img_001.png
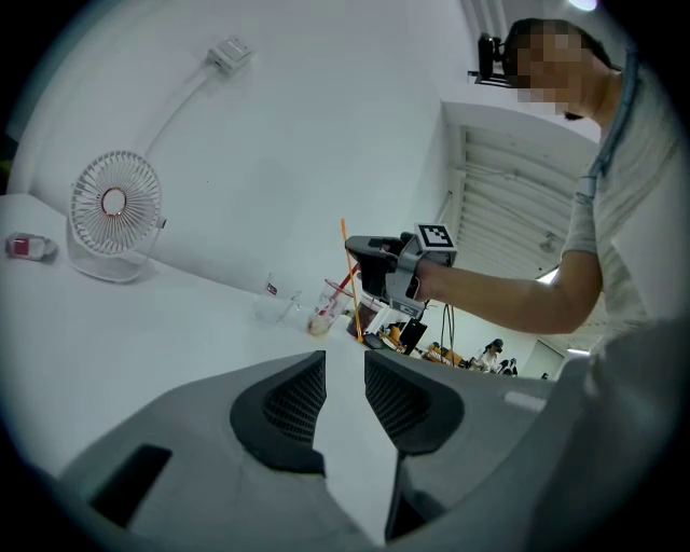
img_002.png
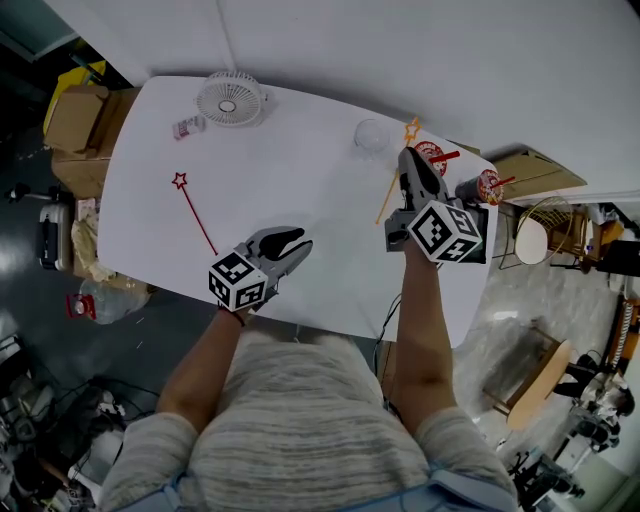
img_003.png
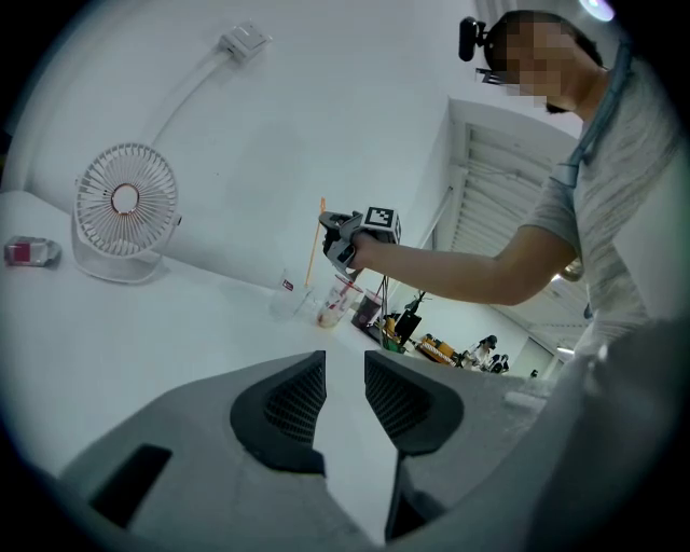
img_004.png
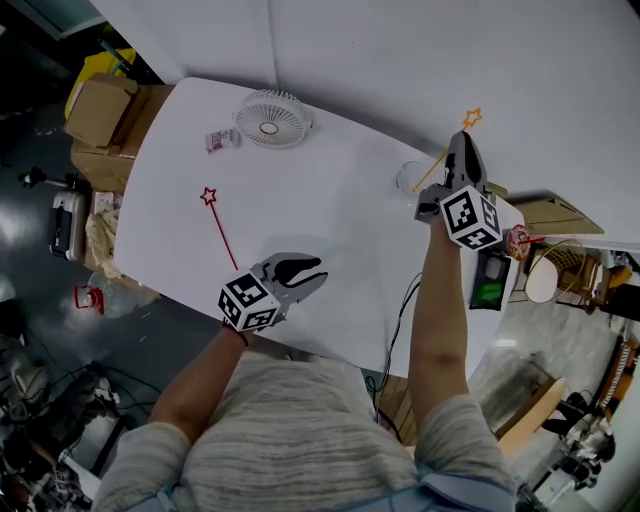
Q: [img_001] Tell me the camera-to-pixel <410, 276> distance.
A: 241 mm
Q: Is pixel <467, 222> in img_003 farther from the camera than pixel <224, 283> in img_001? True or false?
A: true
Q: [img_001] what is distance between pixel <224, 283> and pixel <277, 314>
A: 265 mm
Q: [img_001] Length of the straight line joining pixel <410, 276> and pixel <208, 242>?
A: 495 mm
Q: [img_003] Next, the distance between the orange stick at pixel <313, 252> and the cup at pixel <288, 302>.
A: 347 mm
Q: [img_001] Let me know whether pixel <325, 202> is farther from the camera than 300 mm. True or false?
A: true
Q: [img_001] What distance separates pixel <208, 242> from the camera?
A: 366 mm
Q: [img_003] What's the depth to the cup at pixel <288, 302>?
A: 336 mm
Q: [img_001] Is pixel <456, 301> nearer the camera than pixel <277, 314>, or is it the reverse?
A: pixel <456, 301>
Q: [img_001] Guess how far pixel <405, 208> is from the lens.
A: 1069 mm
